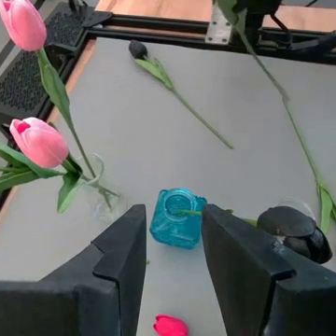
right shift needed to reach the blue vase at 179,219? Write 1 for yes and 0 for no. 1
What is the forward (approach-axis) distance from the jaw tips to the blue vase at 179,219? 23.0 cm along the approach axis.
